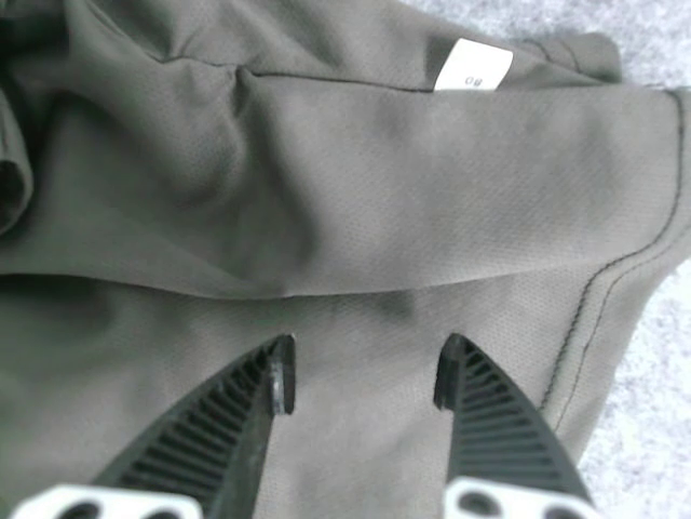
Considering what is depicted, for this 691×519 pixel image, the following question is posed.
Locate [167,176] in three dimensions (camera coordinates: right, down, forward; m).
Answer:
(-0.054, -0.024, 0.143)

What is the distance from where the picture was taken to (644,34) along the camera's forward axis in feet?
0.478

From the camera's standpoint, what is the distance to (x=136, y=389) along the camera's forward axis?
0.449 ft

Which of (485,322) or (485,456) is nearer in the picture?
(485,456)

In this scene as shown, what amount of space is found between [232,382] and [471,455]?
51mm

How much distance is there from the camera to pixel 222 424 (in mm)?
95

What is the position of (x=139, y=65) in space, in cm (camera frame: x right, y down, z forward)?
(-6.1, -5.5, 13.9)

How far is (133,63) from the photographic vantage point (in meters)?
0.139

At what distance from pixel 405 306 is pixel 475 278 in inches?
0.92

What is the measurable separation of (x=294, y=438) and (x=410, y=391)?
0.038 m

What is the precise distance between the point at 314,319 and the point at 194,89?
7.6cm

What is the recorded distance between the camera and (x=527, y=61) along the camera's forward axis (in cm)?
14.3

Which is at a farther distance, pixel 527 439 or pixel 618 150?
pixel 618 150

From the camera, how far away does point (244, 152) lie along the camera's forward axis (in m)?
0.144

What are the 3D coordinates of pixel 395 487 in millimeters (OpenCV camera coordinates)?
(13, 70, 151)

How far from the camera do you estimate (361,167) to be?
140 mm

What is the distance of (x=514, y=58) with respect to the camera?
143 millimetres

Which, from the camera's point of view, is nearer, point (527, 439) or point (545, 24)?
point (527, 439)

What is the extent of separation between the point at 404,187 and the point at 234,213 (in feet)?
0.167

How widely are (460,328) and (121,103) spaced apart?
0.119 metres

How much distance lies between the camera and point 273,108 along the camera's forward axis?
5.55 inches
